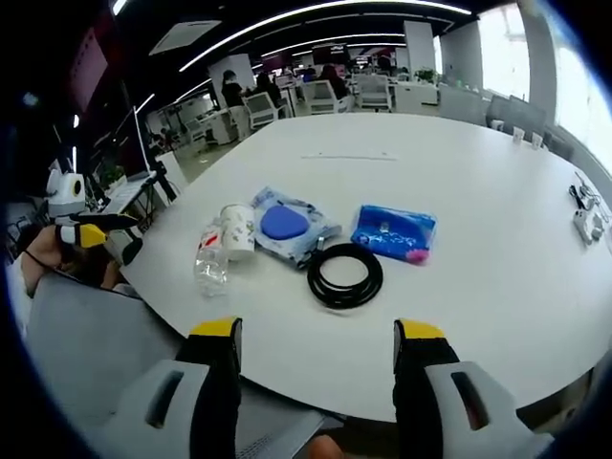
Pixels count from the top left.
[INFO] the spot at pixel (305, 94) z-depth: 2328 mm.
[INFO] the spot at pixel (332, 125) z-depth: 816 mm.
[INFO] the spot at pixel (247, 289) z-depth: 303 mm.
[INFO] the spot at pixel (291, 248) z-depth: 328 mm.
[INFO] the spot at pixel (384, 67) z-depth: 3503 mm.
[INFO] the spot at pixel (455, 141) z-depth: 560 mm.
